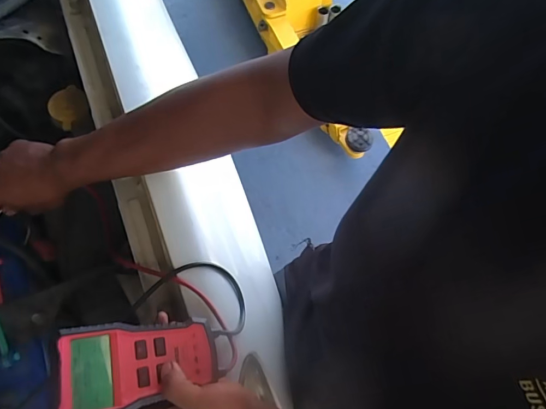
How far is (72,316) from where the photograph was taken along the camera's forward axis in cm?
59.9

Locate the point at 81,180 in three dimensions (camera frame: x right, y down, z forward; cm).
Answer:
(-21.8, -2.7, 45.7)

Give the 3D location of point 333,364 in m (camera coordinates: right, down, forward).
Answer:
(0.076, 0.201, 0.490)

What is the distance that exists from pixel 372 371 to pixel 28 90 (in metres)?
0.66

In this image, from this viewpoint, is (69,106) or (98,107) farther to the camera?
(69,106)

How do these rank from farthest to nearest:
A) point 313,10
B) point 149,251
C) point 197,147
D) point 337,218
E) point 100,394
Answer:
point 313,10
point 337,218
point 149,251
point 197,147
point 100,394

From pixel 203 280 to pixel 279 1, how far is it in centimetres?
163.4

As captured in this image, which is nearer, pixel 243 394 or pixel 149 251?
pixel 243 394

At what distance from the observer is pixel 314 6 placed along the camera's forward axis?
1837 millimetres

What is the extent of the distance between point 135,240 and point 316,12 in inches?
66.60

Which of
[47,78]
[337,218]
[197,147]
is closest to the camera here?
[197,147]

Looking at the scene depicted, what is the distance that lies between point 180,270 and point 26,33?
1.480 feet

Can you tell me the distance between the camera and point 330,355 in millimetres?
497

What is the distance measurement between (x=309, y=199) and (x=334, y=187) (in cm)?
11.3

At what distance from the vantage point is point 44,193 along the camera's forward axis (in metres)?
0.47

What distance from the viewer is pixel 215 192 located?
2.300 ft

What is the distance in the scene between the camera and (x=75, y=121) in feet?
1.89

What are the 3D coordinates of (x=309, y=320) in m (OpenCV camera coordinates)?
(0.051, 0.161, 0.544)

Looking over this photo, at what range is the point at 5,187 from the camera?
474mm

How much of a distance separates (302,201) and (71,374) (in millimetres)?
1269

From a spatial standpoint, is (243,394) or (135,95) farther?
(135,95)

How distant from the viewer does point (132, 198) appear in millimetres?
498

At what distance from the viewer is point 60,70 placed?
2.131ft
